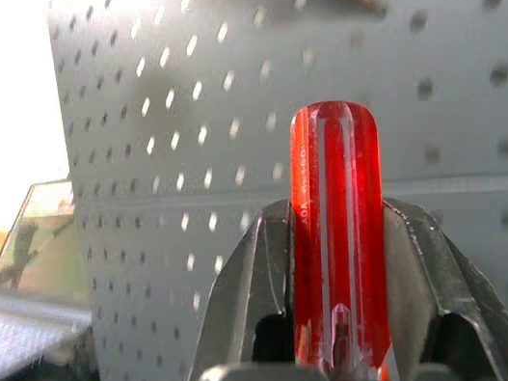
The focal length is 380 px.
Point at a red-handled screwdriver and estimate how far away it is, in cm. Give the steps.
Pixel: (334, 189)
Opposite edges: (330, 101), (342, 351)
Size in pixels = sqrt((342 - 330)^2 + (351 - 101)^2) = 250 px
Physical size ≈ 6.0 cm
Depth = focal length * physical size / size in pixels = 380 * 6.0 / 250 = 9.1 cm
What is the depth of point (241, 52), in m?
0.184
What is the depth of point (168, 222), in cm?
22.9
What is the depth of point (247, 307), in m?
0.062
